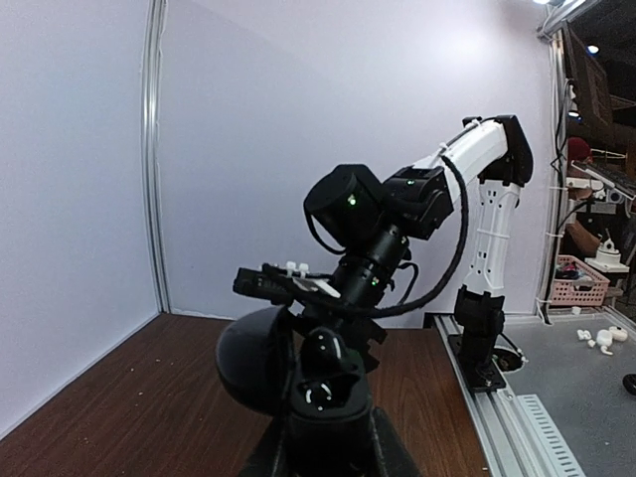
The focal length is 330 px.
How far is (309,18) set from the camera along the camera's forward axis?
0.664 meters

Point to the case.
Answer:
[256,360]

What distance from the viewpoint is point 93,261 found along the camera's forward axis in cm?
60.3

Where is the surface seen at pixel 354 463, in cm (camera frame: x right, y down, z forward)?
(0.7, 5.1, 6.8)

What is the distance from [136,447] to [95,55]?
760 mm

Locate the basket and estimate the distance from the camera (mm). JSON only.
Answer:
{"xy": [578, 285], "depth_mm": 757}

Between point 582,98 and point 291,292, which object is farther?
point 582,98

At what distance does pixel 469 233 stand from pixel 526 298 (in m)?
0.243

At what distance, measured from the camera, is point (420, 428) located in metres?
0.418

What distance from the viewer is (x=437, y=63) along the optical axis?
65.2 cm

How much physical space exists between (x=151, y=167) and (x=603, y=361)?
115.0cm

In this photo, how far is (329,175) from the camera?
1.102 feet

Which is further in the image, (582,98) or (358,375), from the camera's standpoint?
(582,98)

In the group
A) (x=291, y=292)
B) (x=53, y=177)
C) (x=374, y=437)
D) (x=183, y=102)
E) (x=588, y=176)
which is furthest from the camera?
(x=183, y=102)

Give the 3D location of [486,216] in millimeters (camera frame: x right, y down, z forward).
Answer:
(263, -54, 506)

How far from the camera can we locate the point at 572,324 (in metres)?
0.668

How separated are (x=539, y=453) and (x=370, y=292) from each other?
1.099ft

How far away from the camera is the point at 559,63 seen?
0.582m

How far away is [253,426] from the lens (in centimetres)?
43.1
